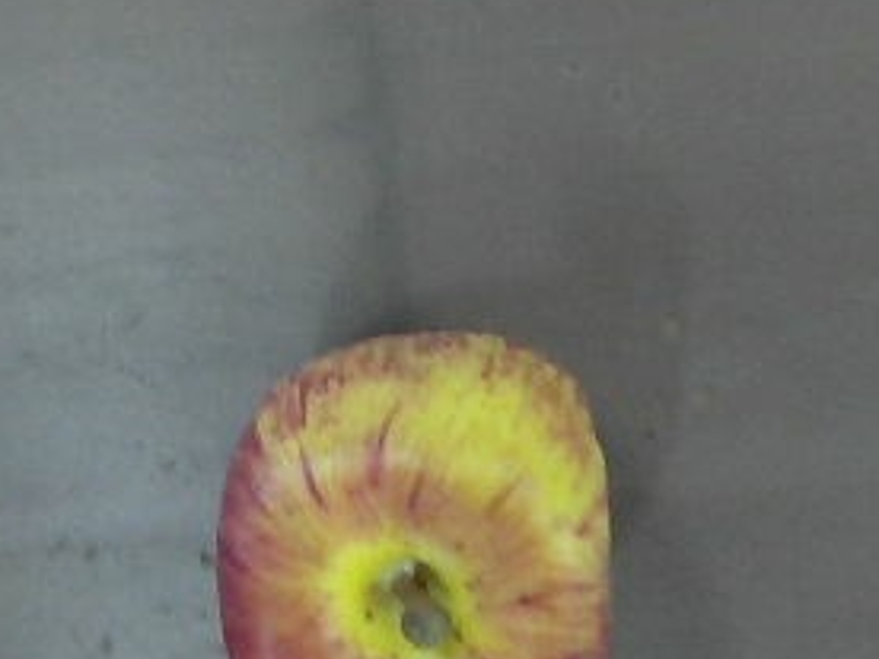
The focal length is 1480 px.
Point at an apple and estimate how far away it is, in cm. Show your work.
Location: (412, 526)
Edges: (218, 565), (606, 565)
Span in the image = 606 - 218 = 388 px
Actual span ≈ 5.7 cm
Distance = focal length * actual span / span in the image = 1480 * 5.7 / 388 = 21.7 cm
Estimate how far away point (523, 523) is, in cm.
21.3
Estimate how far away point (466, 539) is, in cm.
21.3
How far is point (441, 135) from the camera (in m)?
0.276
